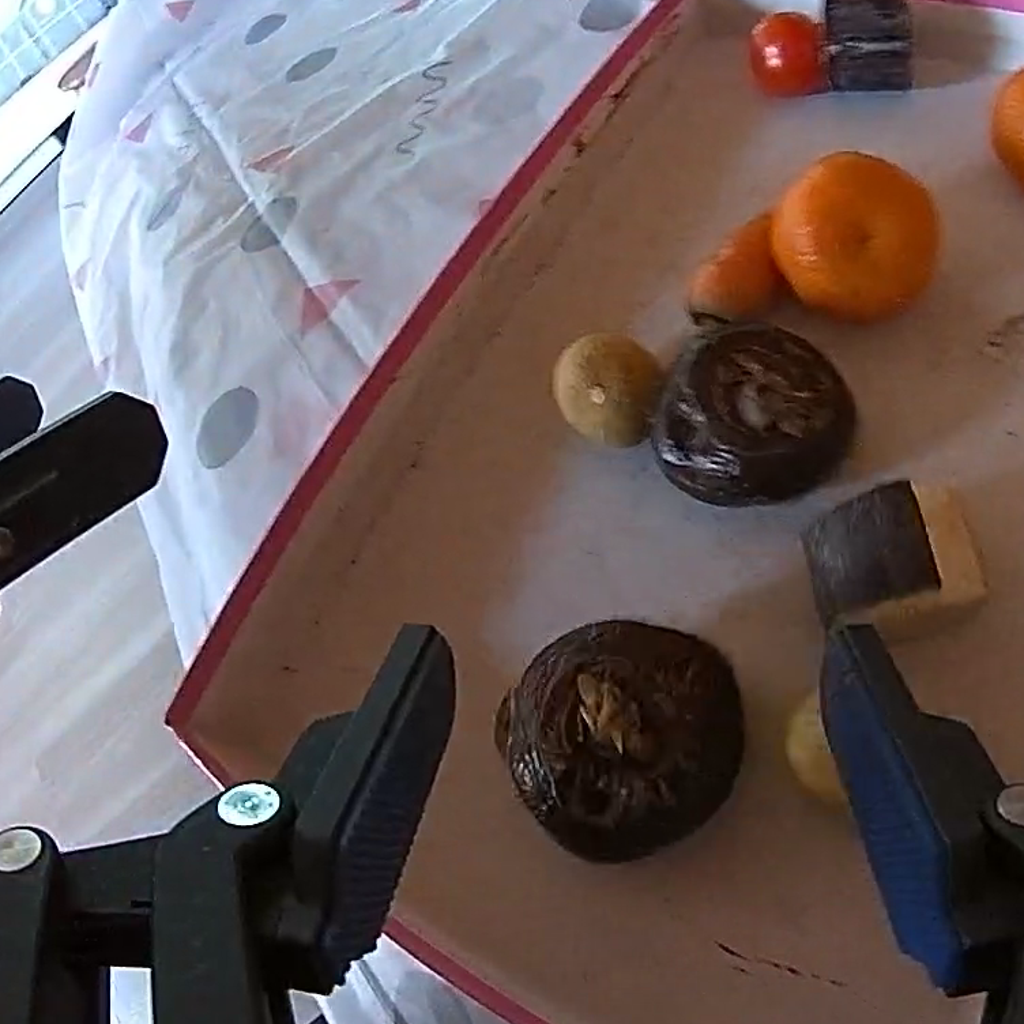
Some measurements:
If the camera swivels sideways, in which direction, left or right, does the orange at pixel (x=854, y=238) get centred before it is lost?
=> right
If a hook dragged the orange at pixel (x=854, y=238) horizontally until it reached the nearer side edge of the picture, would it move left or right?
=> right
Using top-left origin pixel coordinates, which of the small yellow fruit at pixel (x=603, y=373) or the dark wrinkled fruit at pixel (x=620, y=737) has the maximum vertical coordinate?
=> the dark wrinkled fruit
